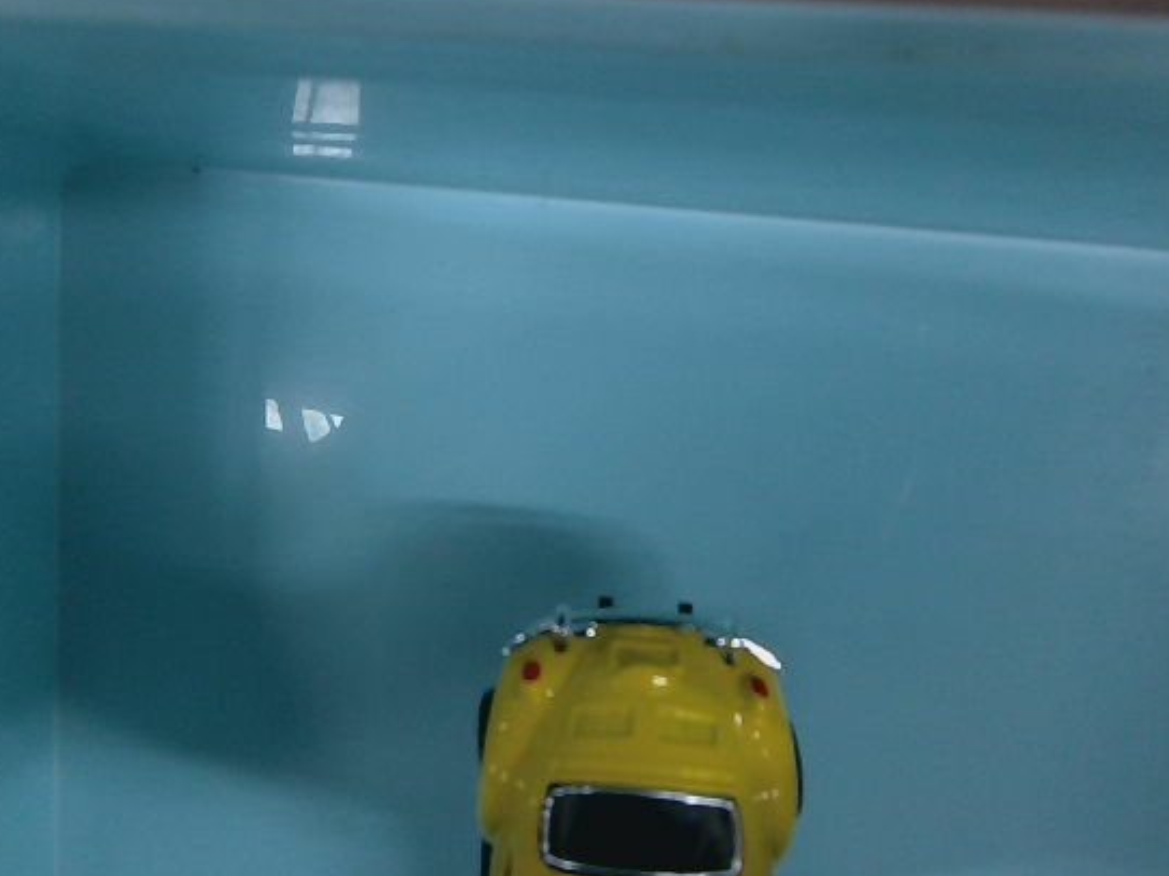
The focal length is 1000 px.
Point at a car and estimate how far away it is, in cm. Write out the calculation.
Pixel: (639, 756)
Opposite edges: (482, 774), (801, 774)
Size in pixels = 801 − 482 = 319 px
Actual size ≈ 4.1 cm
Depth = focal length × actual size ÷ size in pixels = 1000 × 4.1 ÷ 319 = 12.9 cm
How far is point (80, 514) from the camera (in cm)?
20.9
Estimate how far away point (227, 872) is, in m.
0.216
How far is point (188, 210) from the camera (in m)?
0.197
